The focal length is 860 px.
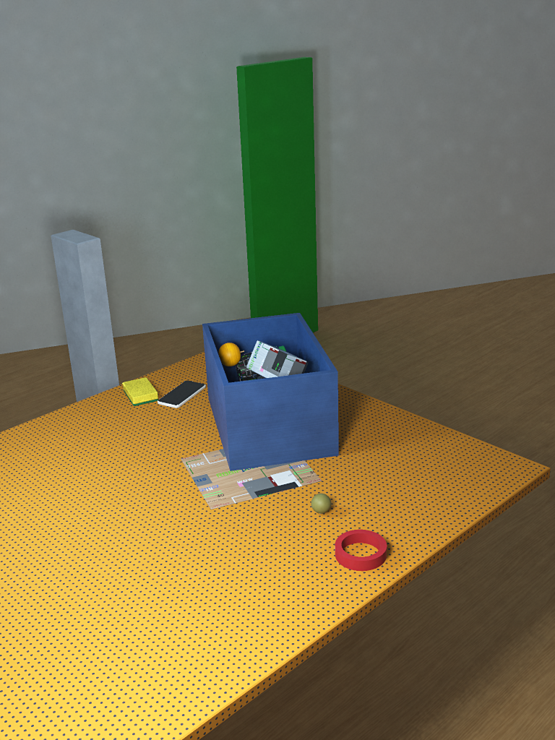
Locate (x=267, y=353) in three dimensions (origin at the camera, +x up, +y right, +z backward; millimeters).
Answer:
(39, -25, -2078)

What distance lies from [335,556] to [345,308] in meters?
3.350

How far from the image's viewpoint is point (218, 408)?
2088mm

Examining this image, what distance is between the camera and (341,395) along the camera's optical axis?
232.5cm

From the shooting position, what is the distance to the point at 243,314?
485.7 centimetres

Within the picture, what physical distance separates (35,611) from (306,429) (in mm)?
723

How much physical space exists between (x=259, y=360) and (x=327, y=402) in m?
0.220

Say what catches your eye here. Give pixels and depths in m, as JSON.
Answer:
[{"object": "phone", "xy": [181, 394], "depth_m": 2.352}]

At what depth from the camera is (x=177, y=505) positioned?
1.879 meters

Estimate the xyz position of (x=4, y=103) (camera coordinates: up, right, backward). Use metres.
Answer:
(1.256, -1.286, -4.069)

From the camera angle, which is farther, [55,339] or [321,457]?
[55,339]

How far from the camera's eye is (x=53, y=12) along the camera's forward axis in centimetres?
397.4

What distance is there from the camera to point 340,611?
5.094ft

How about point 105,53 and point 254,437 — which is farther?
point 105,53

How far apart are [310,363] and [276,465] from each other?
301 mm

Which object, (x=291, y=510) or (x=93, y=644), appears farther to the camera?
(x=291, y=510)

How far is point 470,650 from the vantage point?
8.093ft

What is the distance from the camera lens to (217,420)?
214.3 cm
